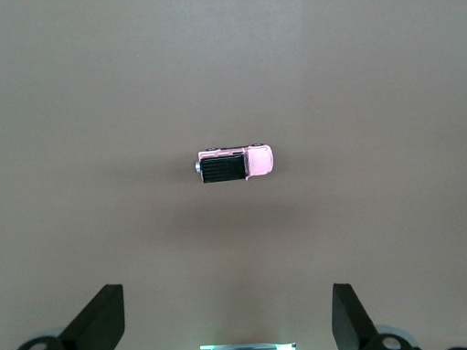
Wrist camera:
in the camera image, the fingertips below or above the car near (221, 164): below
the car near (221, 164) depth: 58.1 centimetres
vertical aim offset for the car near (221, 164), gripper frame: up by 1.0 centimetres
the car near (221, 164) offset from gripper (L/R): left by 3.9 centimetres
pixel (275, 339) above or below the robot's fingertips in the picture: below
